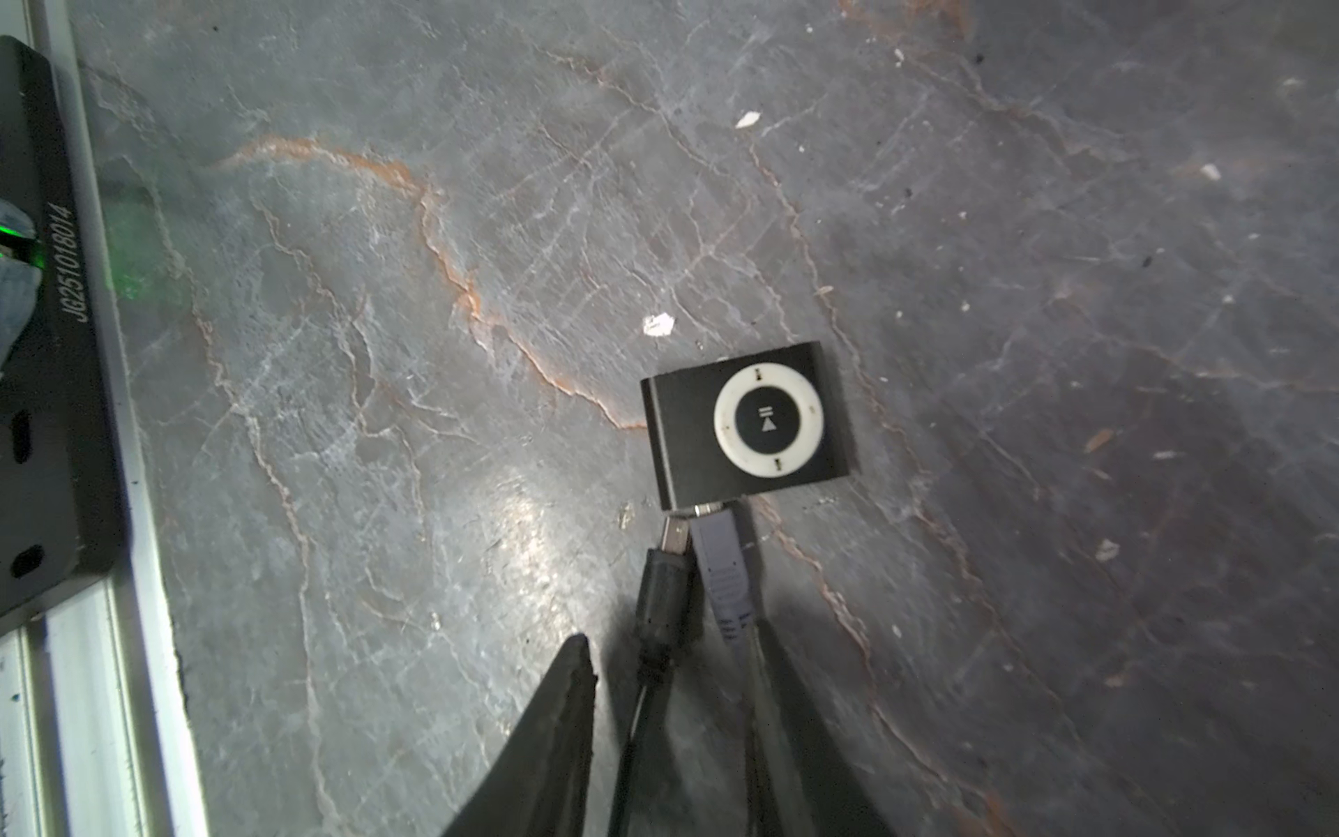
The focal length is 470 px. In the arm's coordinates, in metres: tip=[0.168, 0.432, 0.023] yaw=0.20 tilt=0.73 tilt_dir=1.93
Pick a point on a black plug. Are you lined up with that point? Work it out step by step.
Black plug: pixel (662, 573)
Where the gripper would land, going straight down: (665, 665)
Gap right in the picture ≈ 0.000 m
Gap up in the picture ≈ 0.018 m
Picture right, in the arm's axes = (cos(yaw), sin(yaw)) = (cos(0.20), sin(0.20)) = (0.980, 0.199)
Picture up, in the arm's axes = (-sin(yaw), cos(yaw)) = (-0.199, 0.980)
Move = gap right · picture right + gap up · picture up = 0.000 · (0.980, 0.199) + 0.018 · (-0.199, 0.980) = (-0.004, 0.018) m
Target = tip + move = (0.168, 0.432) + (-0.004, 0.018) = (0.164, 0.450) m
Length of the move = √((-0.004)² + 0.018²) = 0.018 m
Lined up (within 0.02 m)? 0.018 < 0.02, so yes
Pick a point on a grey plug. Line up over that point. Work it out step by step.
Grey plug: pixel (725, 573)
Where the gripper would land, going straight down: (665, 665)
Gap right in the picture ≈ 0.013 m
Gap up in the picture ≈ 0.018 m
Picture right, in the arm's axes = (cos(yaw), sin(yaw)) = (cos(0.20), sin(0.20)) = (0.980, 0.199)
Picture up, in the arm's axes = (-sin(yaw), cos(yaw)) = (-0.199, 0.980)
Move = gap right · picture right + gap up · picture up = 0.013 · (0.980, 0.199) + 0.018 · (-0.199, 0.980) = (0.009, 0.020) m
Target = tip + move = (0.168, 0.432) + (0.009, 0.020) = (0.177, 0.452) m
Length of the move = √(0.009² + 0.020²) = 0.022 m
Lined up before the move (within 0.02 m)? 0.022 ≥ 0.02, so no
